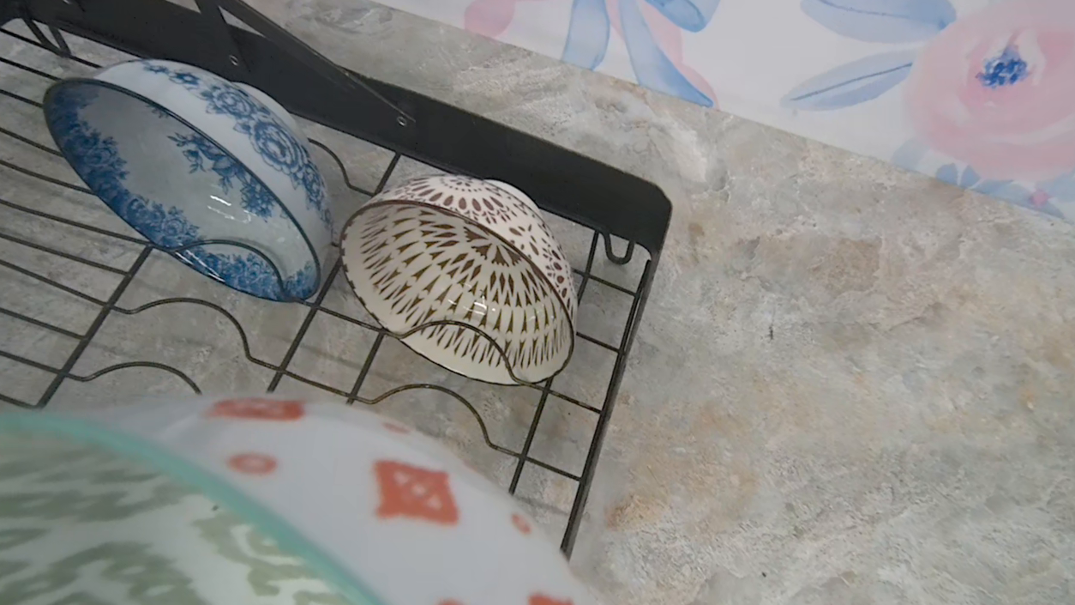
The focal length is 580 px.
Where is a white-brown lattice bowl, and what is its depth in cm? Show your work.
Pixel: (453, 259)
Edges: (405, 182), (524, 382)
Span in pixels = sqrt((524 - 405)**2 + (382 - 182)**2) = 233 px
Actual span ~ 11.4 cm
Depth = focal length * actual span / span in pixels = 580 * 11.4 / 233 = 28.4 cm
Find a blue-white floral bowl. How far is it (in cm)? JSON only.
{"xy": [231, 142], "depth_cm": 22.7}
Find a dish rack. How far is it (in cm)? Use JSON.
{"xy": [8, 299], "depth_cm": 30.2}
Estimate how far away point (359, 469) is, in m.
0.069
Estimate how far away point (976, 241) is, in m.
0.415
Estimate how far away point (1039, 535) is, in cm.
34.3
